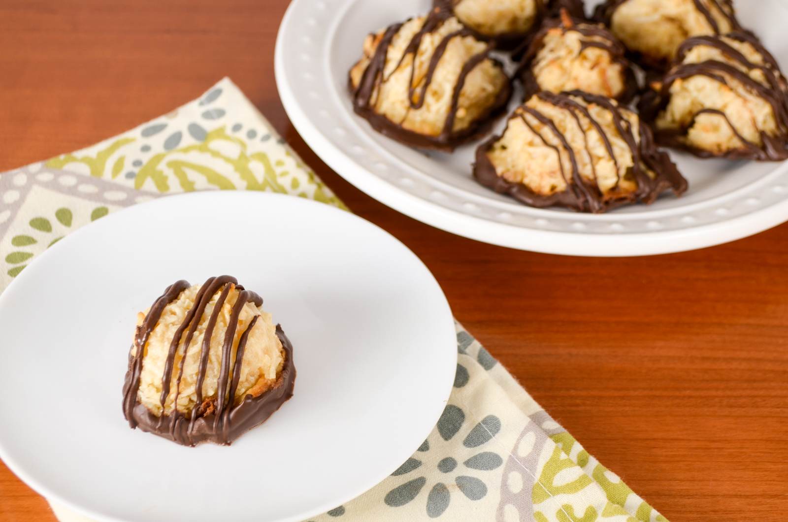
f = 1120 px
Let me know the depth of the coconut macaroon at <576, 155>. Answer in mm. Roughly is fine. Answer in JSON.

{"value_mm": 311}

